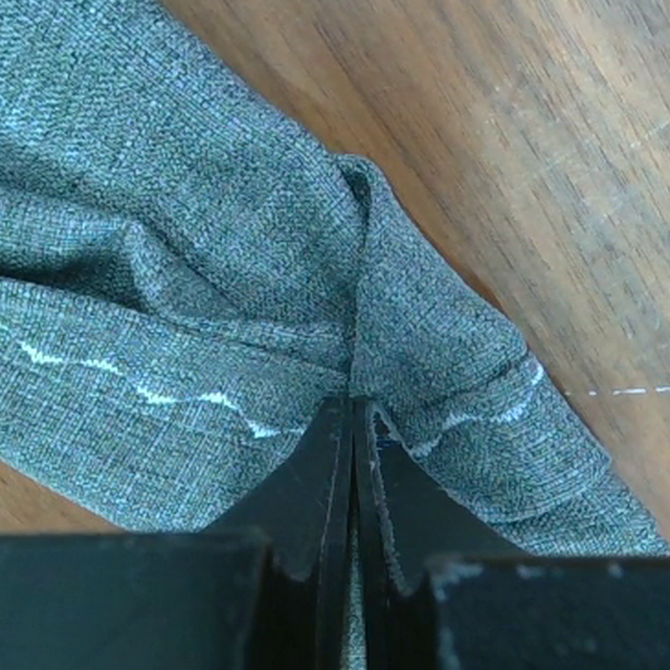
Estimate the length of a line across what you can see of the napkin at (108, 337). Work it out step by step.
Actual size ≈ 8.8 cm
Endpoints: (4, 461), (291, 122)
Size in the image = √((291 − 4)² + (461 − 122)²) = 444 px
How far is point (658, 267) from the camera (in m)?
0.143
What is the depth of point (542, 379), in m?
0.145
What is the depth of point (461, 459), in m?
0.146
